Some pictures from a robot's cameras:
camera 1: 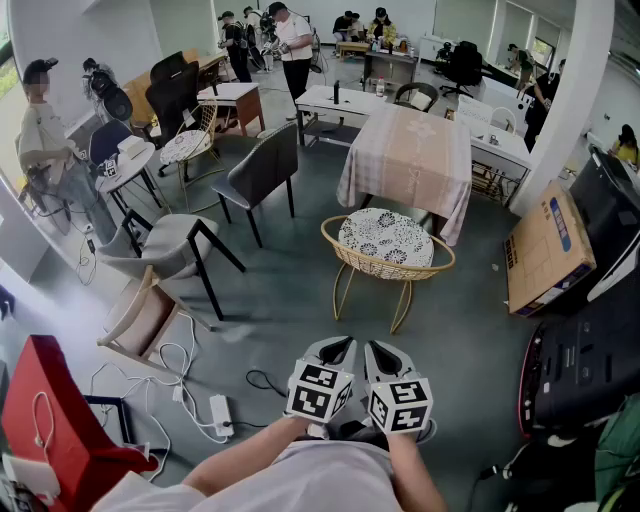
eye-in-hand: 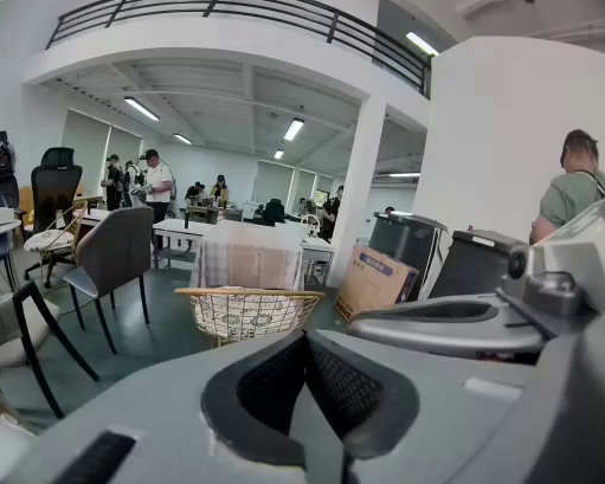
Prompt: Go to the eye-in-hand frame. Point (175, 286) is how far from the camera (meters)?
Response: 1.47

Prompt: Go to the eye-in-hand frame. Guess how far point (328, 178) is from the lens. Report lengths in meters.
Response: 5.29

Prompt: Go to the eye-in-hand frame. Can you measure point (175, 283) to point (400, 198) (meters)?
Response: 5.94

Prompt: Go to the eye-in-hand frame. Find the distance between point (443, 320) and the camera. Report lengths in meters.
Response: 0.07

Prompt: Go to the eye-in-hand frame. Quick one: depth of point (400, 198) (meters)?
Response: 5.15

